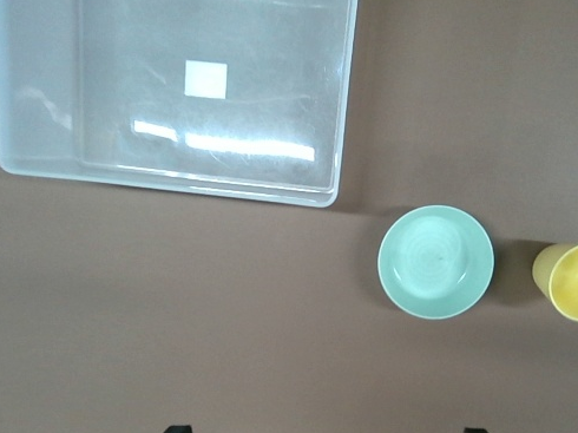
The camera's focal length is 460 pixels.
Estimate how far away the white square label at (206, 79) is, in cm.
50.6
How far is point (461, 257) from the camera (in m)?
0.51
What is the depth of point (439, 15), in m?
0.47
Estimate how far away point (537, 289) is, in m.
0.52
